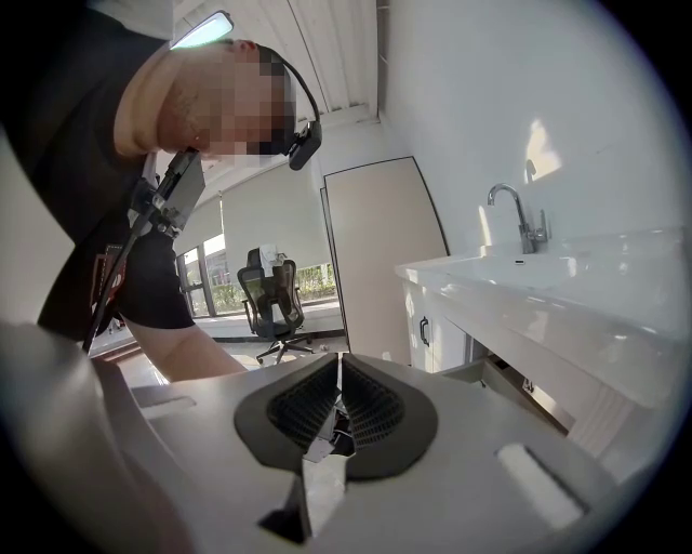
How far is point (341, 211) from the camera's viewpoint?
1.420 m

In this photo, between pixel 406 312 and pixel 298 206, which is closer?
pixel 406 312

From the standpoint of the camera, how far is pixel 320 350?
1.784m

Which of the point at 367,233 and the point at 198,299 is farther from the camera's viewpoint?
the point at 198,299

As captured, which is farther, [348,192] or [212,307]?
[212,307]

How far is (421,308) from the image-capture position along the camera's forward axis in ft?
2.224

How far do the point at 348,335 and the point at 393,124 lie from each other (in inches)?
92.29

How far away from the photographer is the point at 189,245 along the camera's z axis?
2.622 m

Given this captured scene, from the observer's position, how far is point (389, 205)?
4.354ft

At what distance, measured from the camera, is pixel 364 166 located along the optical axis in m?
1.430

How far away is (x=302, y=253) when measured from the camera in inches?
85.64

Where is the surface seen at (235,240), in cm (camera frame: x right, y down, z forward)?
(-171.6, -50.9, 239.1)

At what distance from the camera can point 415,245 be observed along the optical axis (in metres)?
1.241

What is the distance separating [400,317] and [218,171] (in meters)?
3.254

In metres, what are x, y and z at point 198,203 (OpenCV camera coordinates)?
(-2.772, -1.332, 2.464)

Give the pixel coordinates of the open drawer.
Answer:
(526, 391)

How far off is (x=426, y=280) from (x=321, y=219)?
1.861 metres

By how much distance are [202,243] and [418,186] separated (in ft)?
11.861
